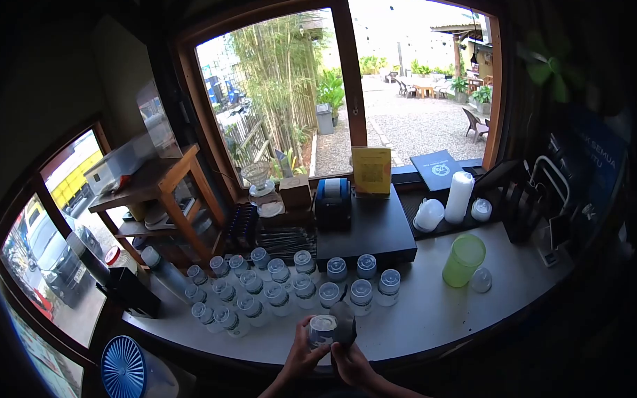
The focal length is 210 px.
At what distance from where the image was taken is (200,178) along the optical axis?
77.4 centimetres

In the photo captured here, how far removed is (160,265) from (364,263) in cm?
66.6

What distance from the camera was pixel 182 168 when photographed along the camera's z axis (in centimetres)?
64.0

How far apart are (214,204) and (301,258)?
0.461 m

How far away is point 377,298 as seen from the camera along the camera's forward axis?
2.001 feet

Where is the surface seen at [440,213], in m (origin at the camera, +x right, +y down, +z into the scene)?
(0.460, 0.057, 0.716)

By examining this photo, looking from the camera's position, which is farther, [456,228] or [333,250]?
[456,228]

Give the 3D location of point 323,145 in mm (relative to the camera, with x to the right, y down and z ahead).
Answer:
(108, -1053, 4117)

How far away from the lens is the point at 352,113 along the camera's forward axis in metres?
0.838

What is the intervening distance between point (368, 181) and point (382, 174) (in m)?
0.071

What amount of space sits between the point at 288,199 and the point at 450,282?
705mm

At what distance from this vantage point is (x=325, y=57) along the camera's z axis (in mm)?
5865

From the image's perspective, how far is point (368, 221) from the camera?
0.832 meters

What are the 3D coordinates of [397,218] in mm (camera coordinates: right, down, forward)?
(295, 74, 758)

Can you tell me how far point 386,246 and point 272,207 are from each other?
0.479m

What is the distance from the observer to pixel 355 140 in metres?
0.912

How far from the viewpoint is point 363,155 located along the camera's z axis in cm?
79.3

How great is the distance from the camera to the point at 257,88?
281.2 cm

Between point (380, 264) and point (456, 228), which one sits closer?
point (380, 264)

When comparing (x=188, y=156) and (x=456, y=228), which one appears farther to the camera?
(x=456, y=228)

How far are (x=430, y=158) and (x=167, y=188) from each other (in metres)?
1.228
